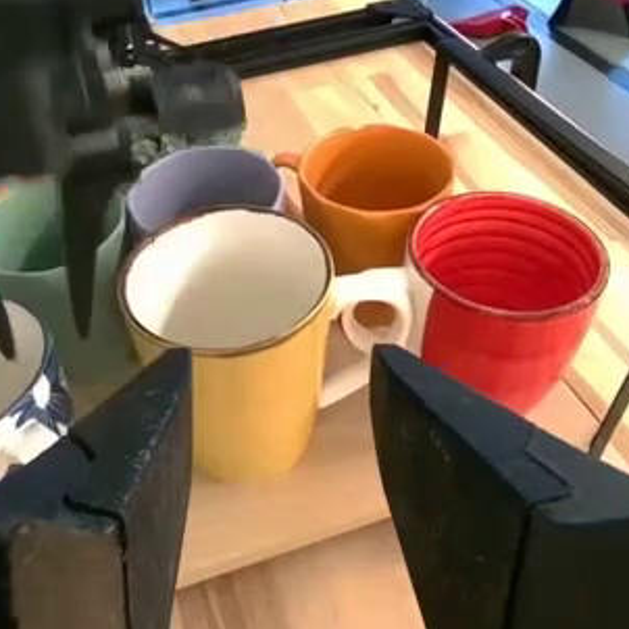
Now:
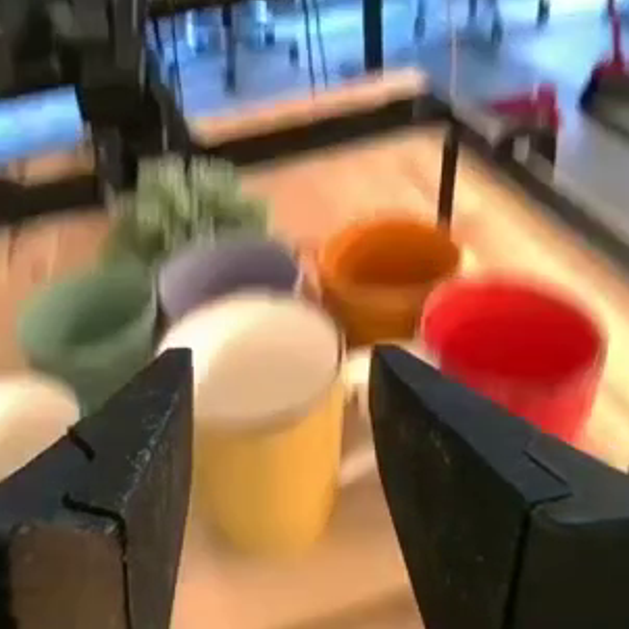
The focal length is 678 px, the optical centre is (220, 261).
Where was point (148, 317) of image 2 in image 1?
[117, 232]
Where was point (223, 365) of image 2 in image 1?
[199, 285]
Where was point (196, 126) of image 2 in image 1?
[163, 35]
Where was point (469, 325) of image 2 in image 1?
[462, 247]
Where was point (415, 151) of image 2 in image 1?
[392, 67]
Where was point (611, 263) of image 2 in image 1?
[593, 186]
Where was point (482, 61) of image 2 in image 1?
out of view
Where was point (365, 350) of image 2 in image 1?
[348, 273]
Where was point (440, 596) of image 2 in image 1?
on the gripper
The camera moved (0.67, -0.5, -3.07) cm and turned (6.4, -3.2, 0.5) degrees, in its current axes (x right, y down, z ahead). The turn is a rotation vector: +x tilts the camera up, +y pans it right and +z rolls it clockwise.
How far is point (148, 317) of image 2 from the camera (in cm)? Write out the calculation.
Same point in image 1: (117, 232)
Lens distortion: small
Without the rotation = (117, 232) rotated by (-6.4, 3.2, -0.5) degrees = (155, 309)
Parallax in y = 309 - 317 = -8 px, too small to triangulate
Depth ≈ 39.2 cm
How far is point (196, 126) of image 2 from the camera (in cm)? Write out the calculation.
Same point in image 1: (163, 35)
Lens distortion: small
Without the rotation = (163, 35) rotated by (-6.4, 3.2, -0.5) degrees = (201, 117)
Parallax in y = 117 - 126 = -9 px, too small to triangulate
Depth ≈ 94.0 cm
